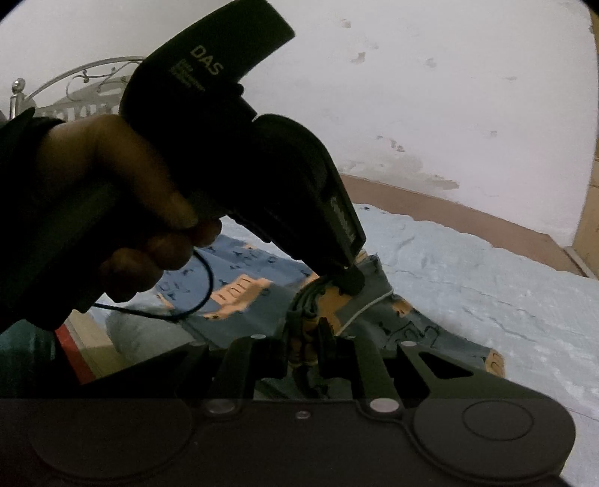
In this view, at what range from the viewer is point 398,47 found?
1.11 meters

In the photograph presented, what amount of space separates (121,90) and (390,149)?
1.47 meters

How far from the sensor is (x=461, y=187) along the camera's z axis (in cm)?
121.7

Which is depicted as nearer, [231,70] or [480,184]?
[231,70]

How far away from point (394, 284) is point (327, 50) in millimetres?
1541

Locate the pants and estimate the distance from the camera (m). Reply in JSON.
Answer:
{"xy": [240, 289], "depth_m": 0.314}

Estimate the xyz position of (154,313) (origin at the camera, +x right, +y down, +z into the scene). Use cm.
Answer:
(-14.8, 5.3, 25.1)

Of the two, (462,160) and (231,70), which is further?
(462,160)

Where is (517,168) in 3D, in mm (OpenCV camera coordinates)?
(1032, -443, 1022)

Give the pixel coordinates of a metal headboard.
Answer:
(75,86)

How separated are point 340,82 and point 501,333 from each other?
1508 mm

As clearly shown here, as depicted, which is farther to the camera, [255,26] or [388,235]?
[388,235]

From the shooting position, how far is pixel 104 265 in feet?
0.35

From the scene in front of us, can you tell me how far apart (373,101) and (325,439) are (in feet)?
5.14

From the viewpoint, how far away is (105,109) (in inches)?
40.66

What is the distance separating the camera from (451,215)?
986 mm

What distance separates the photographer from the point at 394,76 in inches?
46.67

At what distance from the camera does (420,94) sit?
1.16 meters

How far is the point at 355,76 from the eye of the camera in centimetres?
128.7
